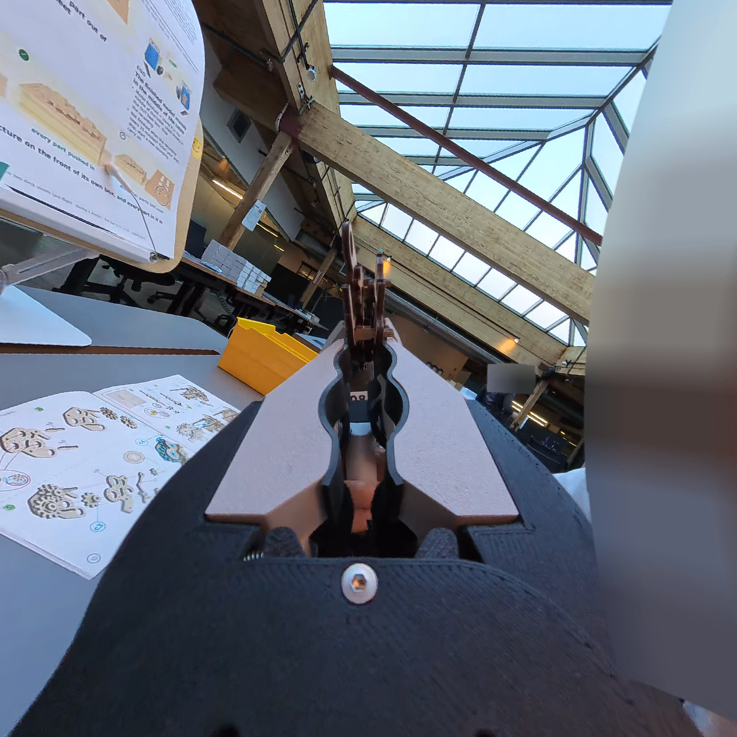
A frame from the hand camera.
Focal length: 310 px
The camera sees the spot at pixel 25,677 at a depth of 5.1 in.
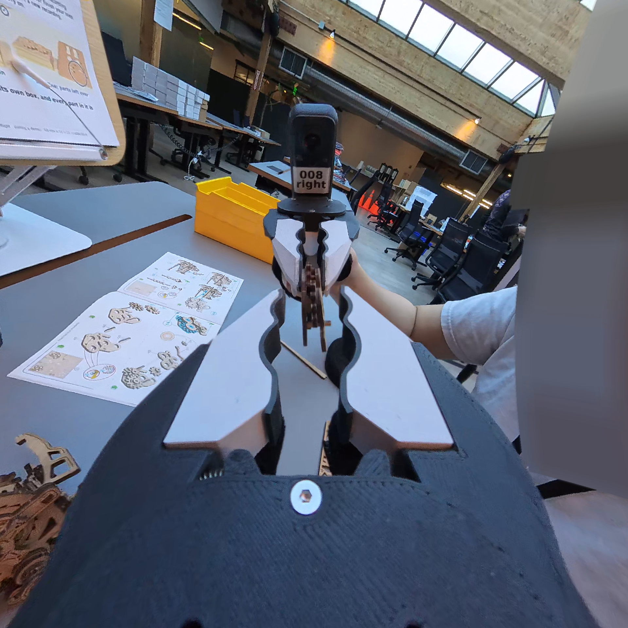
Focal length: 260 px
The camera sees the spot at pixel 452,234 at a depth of 134.2 in.
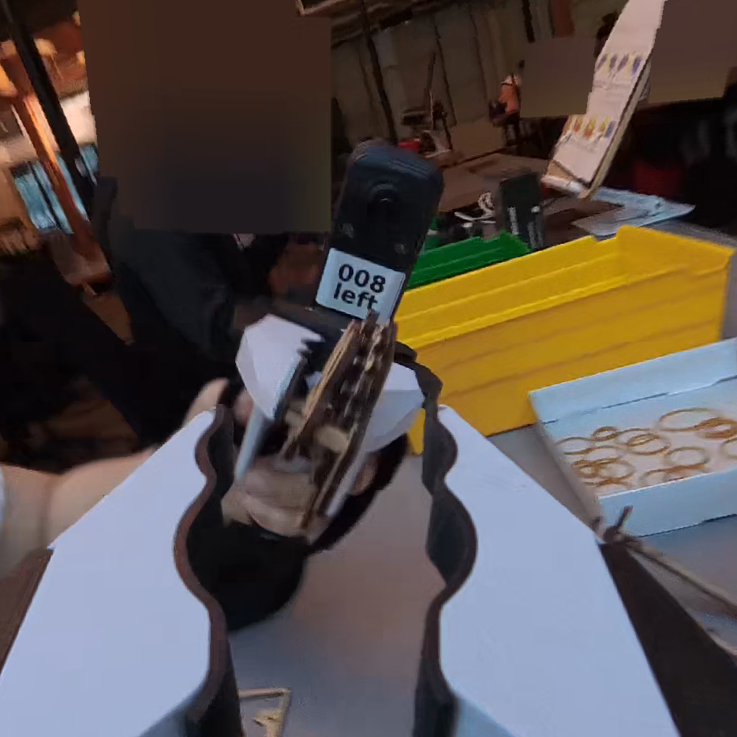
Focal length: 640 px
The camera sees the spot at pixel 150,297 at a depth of 45.6 in.
